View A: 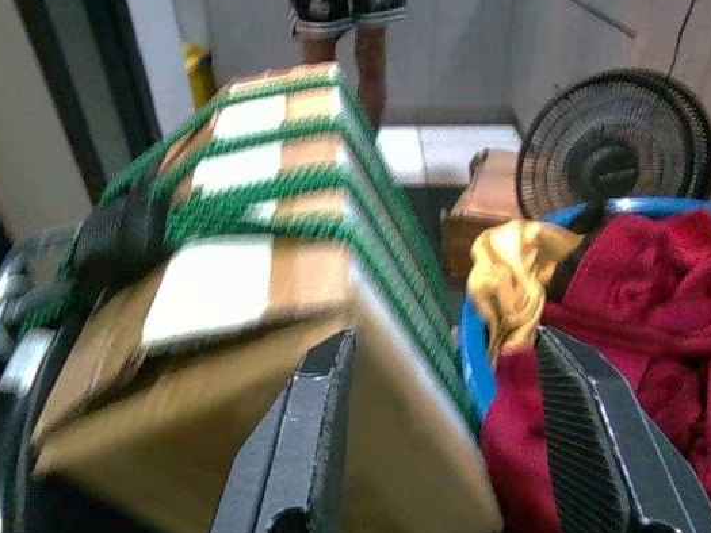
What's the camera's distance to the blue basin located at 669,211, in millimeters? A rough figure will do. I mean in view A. 390
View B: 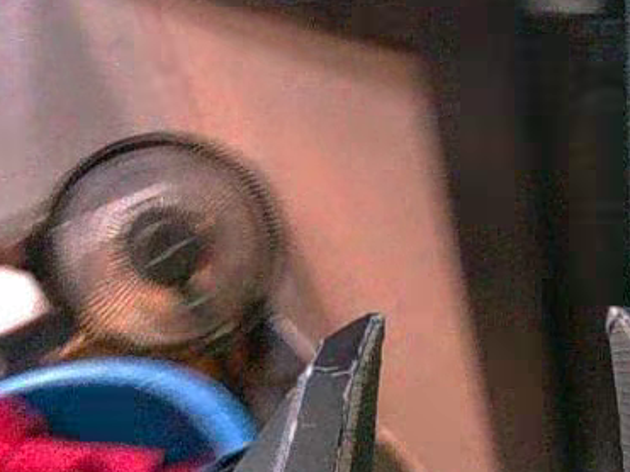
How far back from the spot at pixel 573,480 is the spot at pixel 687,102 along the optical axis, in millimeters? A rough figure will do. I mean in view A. 732
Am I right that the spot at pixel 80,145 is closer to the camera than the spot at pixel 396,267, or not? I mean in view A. No
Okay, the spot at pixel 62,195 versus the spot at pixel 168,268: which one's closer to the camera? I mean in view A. spot at pixel 168,268
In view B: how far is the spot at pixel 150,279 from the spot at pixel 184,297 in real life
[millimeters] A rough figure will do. 51
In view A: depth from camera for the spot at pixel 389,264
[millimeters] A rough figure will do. 230
